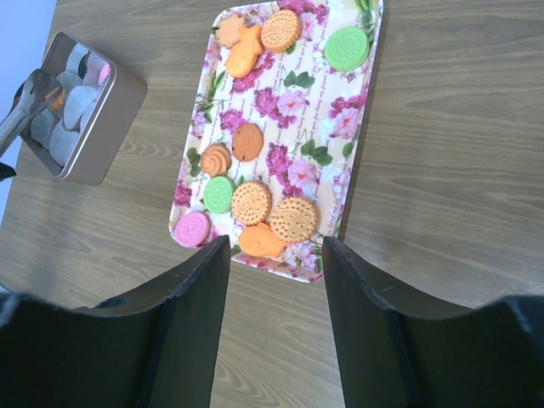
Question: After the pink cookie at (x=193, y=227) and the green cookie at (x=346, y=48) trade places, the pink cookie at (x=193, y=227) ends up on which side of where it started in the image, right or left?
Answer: Right.

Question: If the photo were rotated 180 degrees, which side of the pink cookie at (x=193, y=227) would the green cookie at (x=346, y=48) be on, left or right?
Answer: Left.

